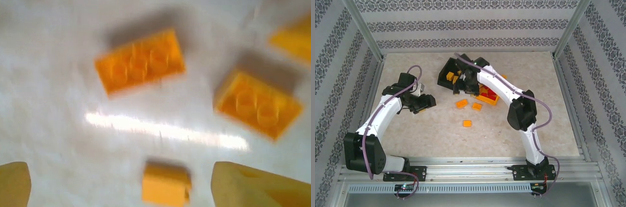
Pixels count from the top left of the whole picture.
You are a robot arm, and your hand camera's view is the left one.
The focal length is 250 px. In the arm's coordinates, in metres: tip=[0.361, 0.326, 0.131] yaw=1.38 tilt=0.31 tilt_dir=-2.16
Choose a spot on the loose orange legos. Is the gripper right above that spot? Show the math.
Loose orange legos: pixel (138, 60)
Spot straight below the gripper: (158, 84)
Offset right in the image ≈ -0.015 m
Offset up in the image ≈ 0.016 m
Image right, in the arm's axes = (cos(yaw), sin(yaw)) = (cos(1.38), sin(1.38)) = (0.190, 0.982)
Image up, in the arm's axes = (-sin(yaw), cos(yaw)) = (-0.982, 0.190)
Move = offset right * image right + offset up * image up = -0.015 * (0.190, 0.982) + 0.016 * (-0.982, 0.190) = (-0.019, -0.012) m
New position = tip + move = (0.361, 0.326) + (-0.019, -0.012) = (0.342, 0.314) m
Distance to move = sqrt((-0.019)^2 + (-0.012)^2) = 0.022 m
Lined up (within 0.02 m)? 0.022 >= 0.02, so no
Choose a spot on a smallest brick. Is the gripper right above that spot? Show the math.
Smallest brick: pixel (166, 184)
Spot straight below the gripper: (158, 84)
Offset right in the image ≈ 0.011 m
Offset up in the image ≈ -0.095 m
Image right, in the arm's axes = (cos(yaw), sin(yaw)) = (cos(1.38), sin(1.38)) = (0.190, 0.982)
Image up, in the arm's axes = (-sin(yaw), cos(yaw)) = (-0.982, 0.190)
Move = offset right * image right + offset up * image up = 0.011 * (0.190, 0.982) + (-0.095) * (-0.982, 0.190) = (0.095, -0.007) m
New position = tip + move = (0.361, 0.326) + (0.095, -0.007) = (0.456, 0.319) m
Distance to move = sqrt(0.095^2 + (-0.007)^2) = 0.095 m
Lined up (within 0.02 m)? 0.095 >= 0.02, so no
